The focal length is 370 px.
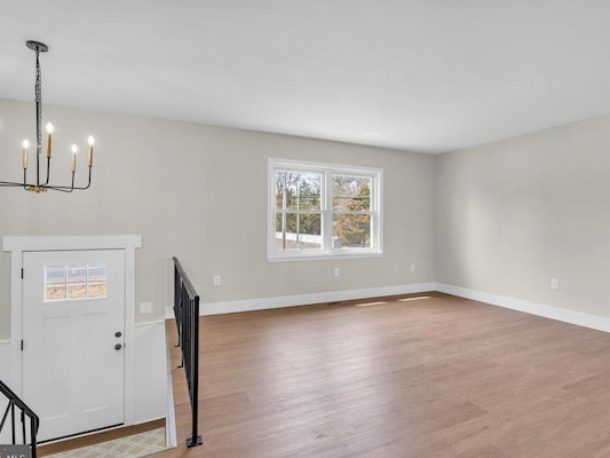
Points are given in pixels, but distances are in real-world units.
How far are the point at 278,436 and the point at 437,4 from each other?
2.54 meters

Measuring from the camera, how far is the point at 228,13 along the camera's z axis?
6.97 ft

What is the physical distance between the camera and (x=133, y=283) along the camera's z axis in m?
4.04

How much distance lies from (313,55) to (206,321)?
3022mm

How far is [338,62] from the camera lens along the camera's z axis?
2.71 meters

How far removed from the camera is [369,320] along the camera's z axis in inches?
170

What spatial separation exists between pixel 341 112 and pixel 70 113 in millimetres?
2778

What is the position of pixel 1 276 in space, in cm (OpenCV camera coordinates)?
(-287, 45, 359)

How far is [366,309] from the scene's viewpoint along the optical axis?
4785mm

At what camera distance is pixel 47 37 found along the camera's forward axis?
7.93ft

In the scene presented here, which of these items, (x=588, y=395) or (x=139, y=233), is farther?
(x=139, y=233)

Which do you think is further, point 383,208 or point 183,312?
point 383,208

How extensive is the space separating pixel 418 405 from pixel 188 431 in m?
1.41

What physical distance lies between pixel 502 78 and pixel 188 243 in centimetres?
356

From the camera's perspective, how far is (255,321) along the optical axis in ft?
13.9

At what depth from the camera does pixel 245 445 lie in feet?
6.49

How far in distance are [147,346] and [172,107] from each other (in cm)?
257

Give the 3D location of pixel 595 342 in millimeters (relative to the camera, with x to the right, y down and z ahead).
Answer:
(2807, 1099, 3476)

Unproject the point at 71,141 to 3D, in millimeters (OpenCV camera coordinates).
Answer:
(-2382, -895, 3842)

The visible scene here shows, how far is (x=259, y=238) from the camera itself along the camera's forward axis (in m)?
4.71

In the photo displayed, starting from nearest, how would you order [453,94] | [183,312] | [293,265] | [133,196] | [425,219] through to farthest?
[183,312] < [453,94] < [133,196] < [293,265] < [425,219]

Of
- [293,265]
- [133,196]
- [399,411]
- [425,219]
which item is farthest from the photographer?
[425,219]

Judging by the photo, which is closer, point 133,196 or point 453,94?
point 453,94
